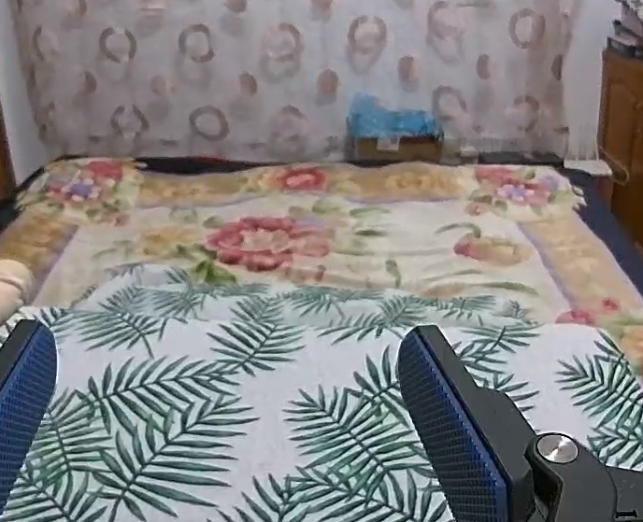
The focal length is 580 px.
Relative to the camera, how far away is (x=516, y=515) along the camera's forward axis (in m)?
0.073

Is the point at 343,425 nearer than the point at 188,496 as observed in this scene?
No

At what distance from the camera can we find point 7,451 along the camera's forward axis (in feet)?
0.253

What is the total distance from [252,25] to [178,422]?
73.57 inches

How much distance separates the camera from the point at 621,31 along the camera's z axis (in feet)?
6.065

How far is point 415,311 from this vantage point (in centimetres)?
81.2

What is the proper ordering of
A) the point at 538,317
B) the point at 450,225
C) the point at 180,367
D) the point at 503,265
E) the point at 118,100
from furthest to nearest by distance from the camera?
the point at 118,100 > the point at 450,225 > the point at 503,265 > the point at 538,317 > the point at 180,367

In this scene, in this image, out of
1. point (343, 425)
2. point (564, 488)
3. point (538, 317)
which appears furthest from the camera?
point (538, 317)

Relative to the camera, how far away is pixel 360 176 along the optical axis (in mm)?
1489

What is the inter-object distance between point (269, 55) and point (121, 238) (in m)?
1.095

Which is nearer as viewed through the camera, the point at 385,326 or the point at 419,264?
the point at 385,326

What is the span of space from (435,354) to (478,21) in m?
2.099

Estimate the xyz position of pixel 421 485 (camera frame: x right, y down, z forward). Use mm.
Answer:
(66, 141, 341)

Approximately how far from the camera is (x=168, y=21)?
1.963 meters

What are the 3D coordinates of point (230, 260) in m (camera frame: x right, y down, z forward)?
(-0.180, -0.001, 1.136)

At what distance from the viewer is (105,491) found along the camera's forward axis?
33.0cm

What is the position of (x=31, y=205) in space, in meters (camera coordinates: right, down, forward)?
(-0.709, -0.123, 1.286)

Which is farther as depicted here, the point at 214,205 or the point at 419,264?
the point at 214,205

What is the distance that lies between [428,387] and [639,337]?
3.066ft

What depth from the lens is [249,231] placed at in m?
1.260

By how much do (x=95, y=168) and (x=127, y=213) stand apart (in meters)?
0.222

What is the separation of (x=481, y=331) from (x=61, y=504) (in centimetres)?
34.7

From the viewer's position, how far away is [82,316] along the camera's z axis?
499mm
